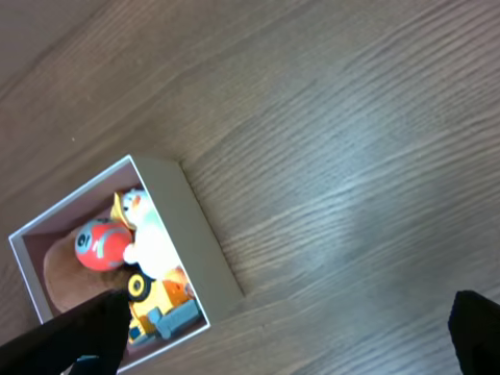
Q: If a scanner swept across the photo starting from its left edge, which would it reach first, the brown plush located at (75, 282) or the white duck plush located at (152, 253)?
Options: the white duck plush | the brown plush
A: the brown plush
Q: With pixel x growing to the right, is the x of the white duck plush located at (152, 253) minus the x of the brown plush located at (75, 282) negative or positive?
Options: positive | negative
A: positive
